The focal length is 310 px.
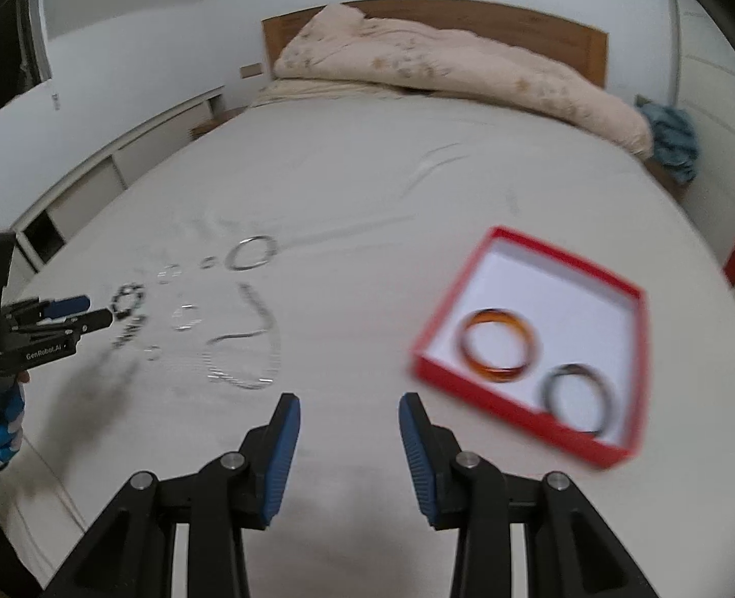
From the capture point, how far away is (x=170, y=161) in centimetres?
85.5

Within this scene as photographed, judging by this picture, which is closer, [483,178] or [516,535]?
[516,535]

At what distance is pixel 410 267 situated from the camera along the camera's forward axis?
356 mm

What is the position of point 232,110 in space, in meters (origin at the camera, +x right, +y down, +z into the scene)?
(-0.886, -1.296, 1.704)

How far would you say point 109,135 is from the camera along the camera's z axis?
99.2 cm

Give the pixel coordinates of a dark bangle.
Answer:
(579,399)

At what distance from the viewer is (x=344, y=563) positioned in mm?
158

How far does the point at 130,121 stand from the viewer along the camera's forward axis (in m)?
1.077

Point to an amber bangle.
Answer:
(499,345)

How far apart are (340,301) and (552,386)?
22.5cm

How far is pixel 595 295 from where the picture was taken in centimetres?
29.8

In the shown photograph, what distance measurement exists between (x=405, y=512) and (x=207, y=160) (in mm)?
915

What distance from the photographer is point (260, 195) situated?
0.521 meters

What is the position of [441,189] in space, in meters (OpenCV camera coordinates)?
(0.122, -0.180, 0.484)

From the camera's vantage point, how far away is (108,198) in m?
1.135

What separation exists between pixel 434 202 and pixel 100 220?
0.874 m

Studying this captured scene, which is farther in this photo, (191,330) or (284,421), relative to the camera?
(191,330)

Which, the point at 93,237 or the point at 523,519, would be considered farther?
the point at 93,237

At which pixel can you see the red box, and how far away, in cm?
[476,383], 21.3 cm

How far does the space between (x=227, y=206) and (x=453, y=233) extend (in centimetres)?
38.9
